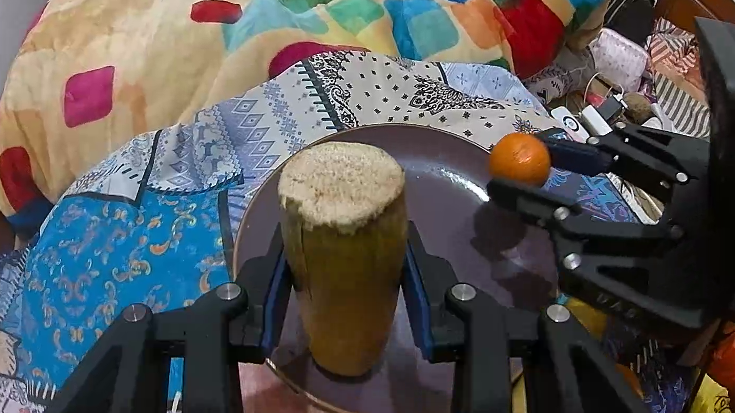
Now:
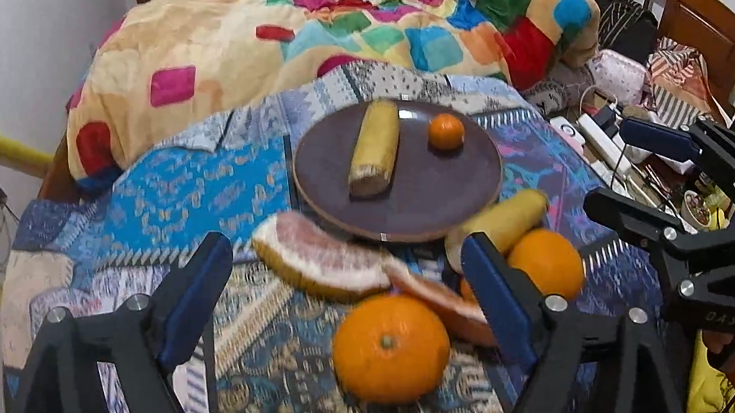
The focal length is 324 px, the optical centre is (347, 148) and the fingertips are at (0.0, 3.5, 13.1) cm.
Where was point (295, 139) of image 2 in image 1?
[239, 197]
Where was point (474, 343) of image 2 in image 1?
out of view
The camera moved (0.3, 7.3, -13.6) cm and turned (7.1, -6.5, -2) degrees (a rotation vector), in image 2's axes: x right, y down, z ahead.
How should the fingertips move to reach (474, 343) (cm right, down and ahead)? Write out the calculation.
Match in image 1: out of view, so can't triangulate
Estimated depth ≈ 17.6 cm
Right of the camera ≈ 8.5 cm
Down from the camera ≈ 13.1 cm
From the fingertips = (right, down, depth) - fingertips = (8.5, 13.1, 17.6) - (0.0, 3.5, 13.1) = (8.5, 9.6, 4.5) cm
Between the fingers? no
